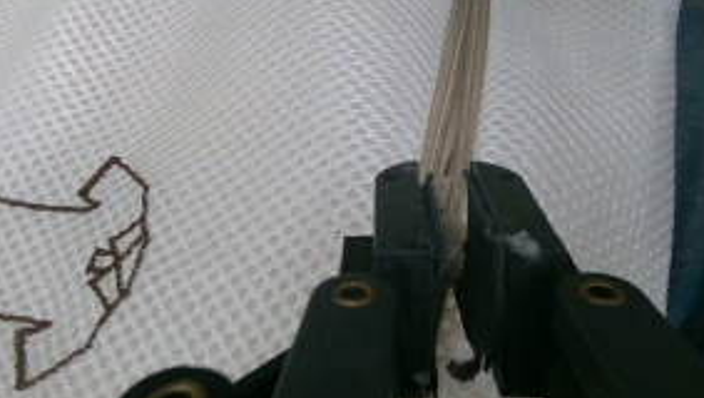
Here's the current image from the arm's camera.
I want to know how far the dark line drawing at pixel (33, 274) is from the camera. Measure in mm. Answer: 162 millimeters
how far is it the spot at pixel (481, 1) to the spot at pixel (277, 78)
Measure in mm. Answer: 75 millimeters
camera to the beige zipper at pixel (461, 83) distance pls
Measure in mm. Answer: 169 millimeters
Can you tell how far the spot at pixel (486, 207) is from the camera, in mm? Answer: 83 millimeters
Estimate the true distance between the beige zipper at pixel (461, 83) and the dark line drawing at pixel (33, 274). Measure in mm. Answer: 138 millimeters
What's the length of the vector from the spot at pixel (553, 108) to the spot at pixel (220, 217), in mm? Answer: 106 millimeters
